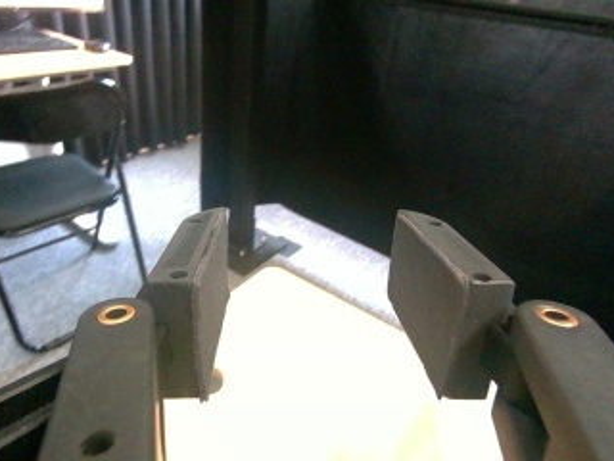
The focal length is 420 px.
(1) depth from camera for the point at x=434, y=154
[A] 11.2 feet
[B] 6.9 feet
[C] 4.3 feet
[D] 18.1 feet
Solution: [C] 4.3 feet
(2) As seen in the photo, which lies farther from the camera: the point at x=277, y=254 or the point at x=346, y=171?
[A] the point at x=277, y=254
[B] the point at x=346, y=171
Solution: [A] the point at x=277, y=254
(3) In this image, which is closer: the point at x=519, y=346 or the point at x=344, y=116?
[A] the point at x=344, y=116
[B] the point at x=519, y=346
Solution: [B] the point at x=519, y=346
(4) Which one is more in the foreground, the point at x=300, y=212 or the point at x=194, y=189?
[A] the point at x=194, y=189
[B] the point at x=300, y=212
Solution: [B] the point at x=300, y=212
(5) Determine the distance from the point at x=519, y=346 to the point at x=277, y=254.
[A] 5.5 feet
[B] 10.1 feet
Solution: [A] 5.5 feet
